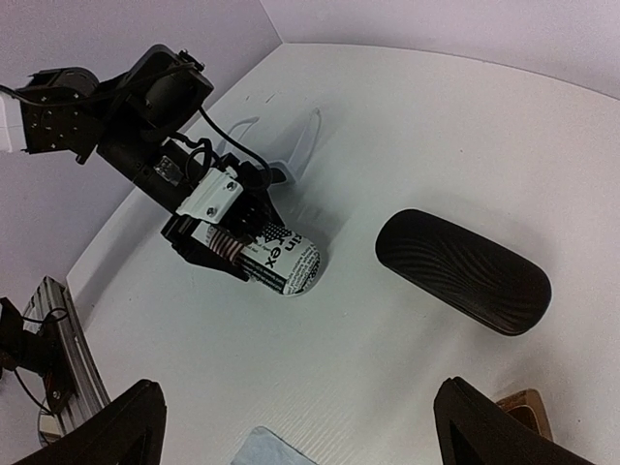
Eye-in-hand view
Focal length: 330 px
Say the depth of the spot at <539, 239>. About 10.1 in.
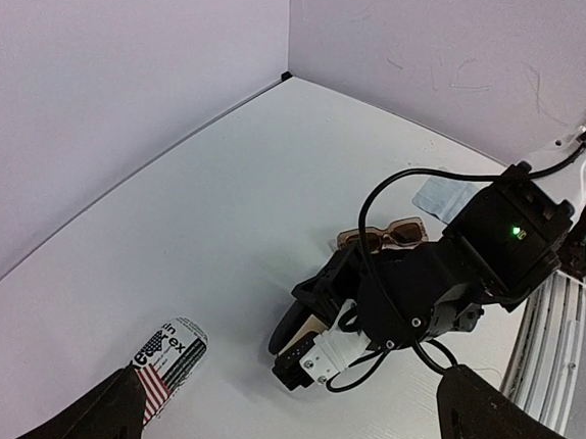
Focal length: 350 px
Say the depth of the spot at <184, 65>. About 24.6 in.
